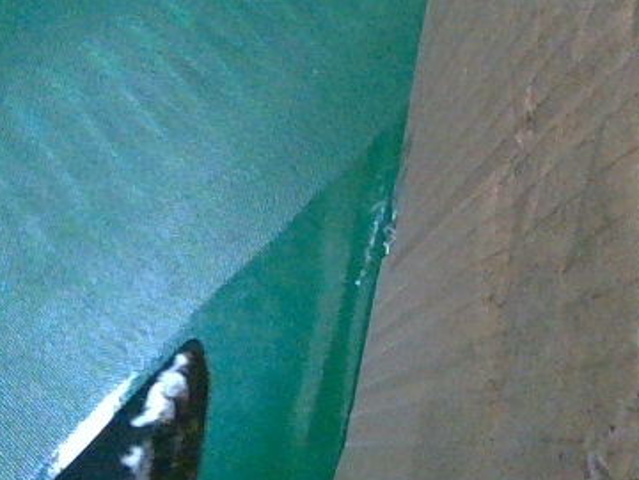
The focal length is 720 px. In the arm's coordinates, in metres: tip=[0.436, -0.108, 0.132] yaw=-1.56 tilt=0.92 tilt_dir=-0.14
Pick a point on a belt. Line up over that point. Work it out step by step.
Belt: at (39, 114)
Going straight down, the gripper lands at: (294, 437)
Offset right in the image ≈ -0.101 m
Offset up in the image ≈ 0.119 m
Image right, in the arm's axes = (cos(yaw), sin(yaw)) = (cos(-1.56), sin(-1.56)) = (0.011, -1.000)
Image up, in the arm's axes = (-sin(yaw), cos(yaw)) = (1.000, 0.011)
Move = offset right * image right + offset up * image up = -0.101 * (0.011, -1.000) + 0.119 * (1.000, 0.011) = (0.118, 0.102) m
Goal = tip + move = (0.436, -0.108) + (0.118, 0.102) = (0.554, -0.006) m
Distance to move = sqrt(0.118^2 + 0.102^2) = 0.156 m
Already lined up (within 0.02 m)? 0.156 >= 0.02, so no
